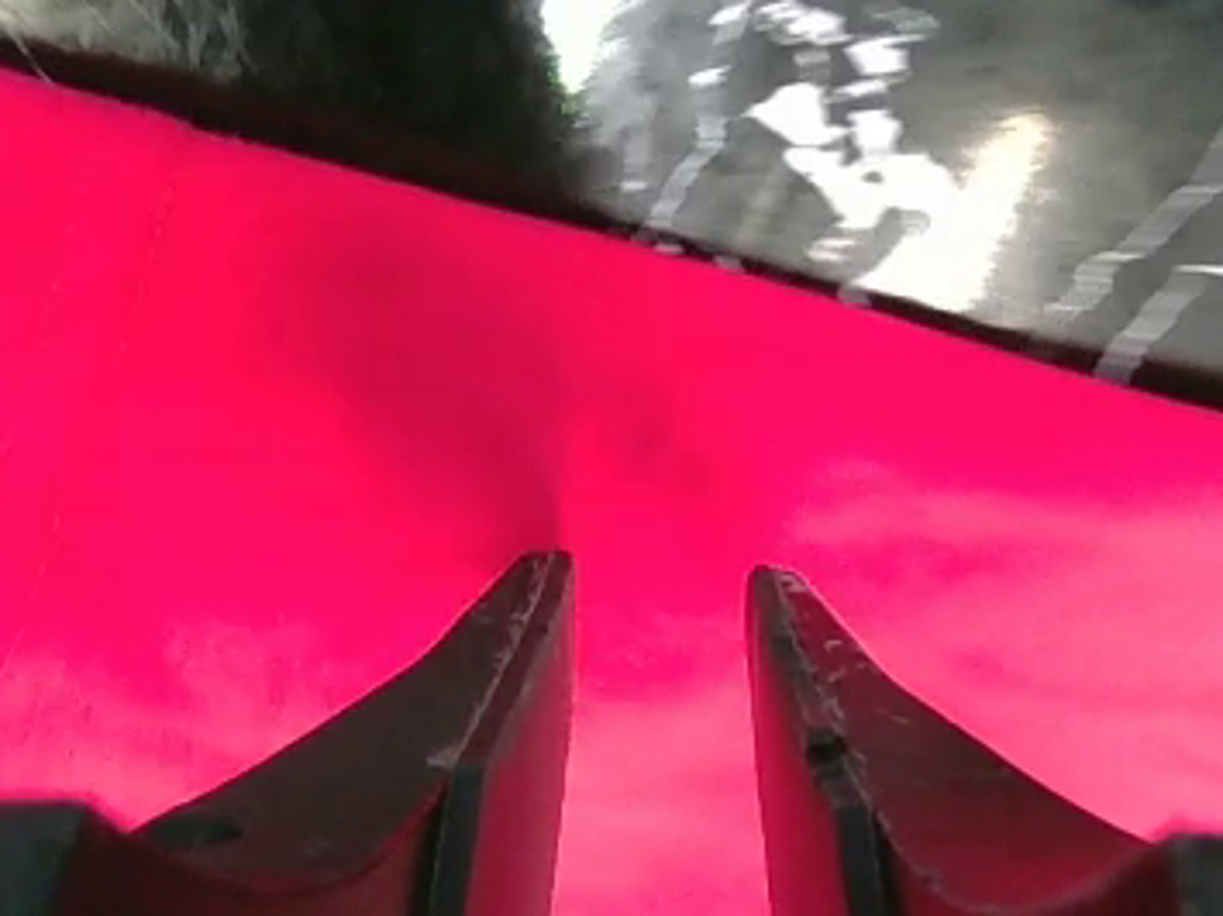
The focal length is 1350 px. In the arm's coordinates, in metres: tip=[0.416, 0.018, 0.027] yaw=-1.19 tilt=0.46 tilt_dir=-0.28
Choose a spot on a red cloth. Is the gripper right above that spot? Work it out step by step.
Red cloth: pixel (184, 414)
Spot straight below the gripper: (635, 541)
Offset right in the picture ≈ -0.048 m
Offset up in the picture ≈ 0.023 m
Picture right, in the arm's axes = (cos(yaw), sin(yaw)) = (cos(-1.19), sin(-1.19)) = (0.372, -0.928)
Picture up, in the arm's axes = (-sin(yaw), cos(yaw)) = (0.928, 0.372)
Move = offset right × picture right + offset up × picture up = -0.048 × (0.372, -0.928) + 0.023 × (0.928, 0.372) = (0.003, 0.053) m
New position = tip + move = (0.416, 0.018) + (0.003, 0.053) = (0.419, 0.071) m
Distance to move = √(0.003² + 0.053²) = 0.053 m
Lined up (within 0.02 m)? 0.053 ≥ 0.02, so no
